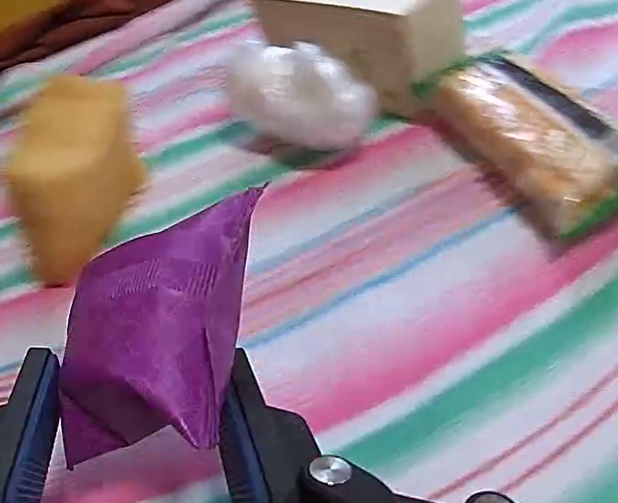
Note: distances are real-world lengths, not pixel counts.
Operator: How far would I have to move to get from the spot at pixel (174, 501) to the spot at pixel (518, 310) in a straight line? Roughly is fine.
Robot: Roughly 4 inches.
Operator: In this picture, how far from the camera is the spot at pixel (95, 246)? Roughly is fine.
Robot: 8 inches from the camera.
Operator: Need the farther of the spot at pixel (377, 21) and the spot at pixel (562, 355) from the camera.
Robot: The spot at pixel (377, 21) is further.
Operator: How much extra distance from the camera does the spot at pixel (66, 86) have compared with the spot at pixel (174, 501)? Roughly is fine.
Robot: 3 inches farther.
Operator: The spot at pixel (12, 98): how much farther than the spot at pixel (518, 310)? Roughly is fine.
Robot: Approximately 7 inches.
Operator: How far is the spot at pixel (12, 98) located from the spot at pixel (377, 21)? Roughly is fine.
Robot: About 10 inches apart.
